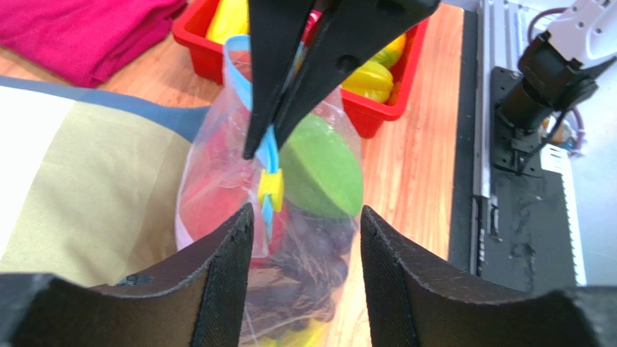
Order point (581, 67) and point (436, 45) by distance to the camera: which is closest?
point (581, 67)
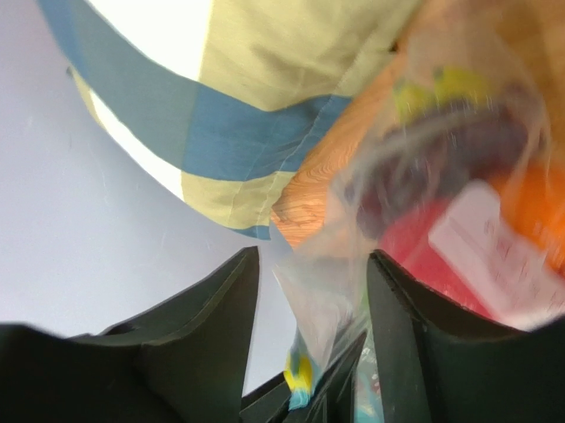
Order point (242, 144) and point (149, 385) by distance to the camera: which is closest?
point (149, 385)
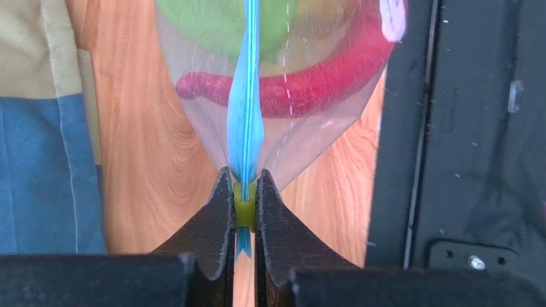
Order point (39, 245) and point (248, 97) by distance to the camera: which is closest?
point (248, 97)
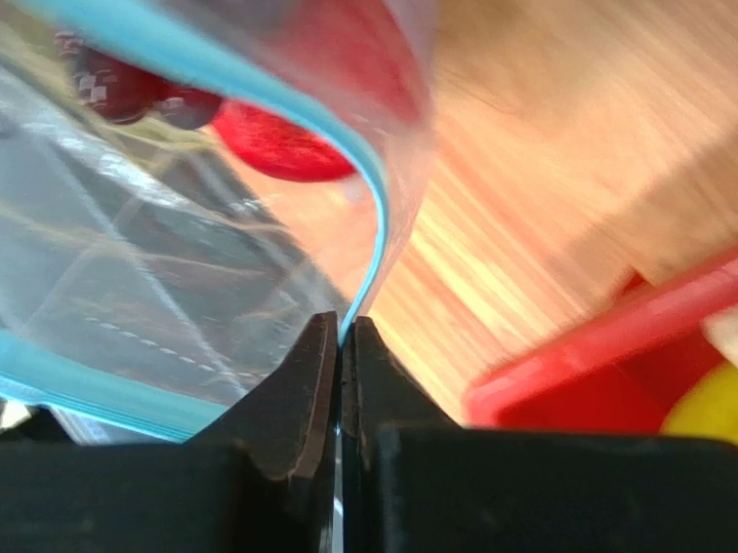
Order point (488, 309) and point (648, 224) by distance to the camera: which is closest?
point (648, 224)
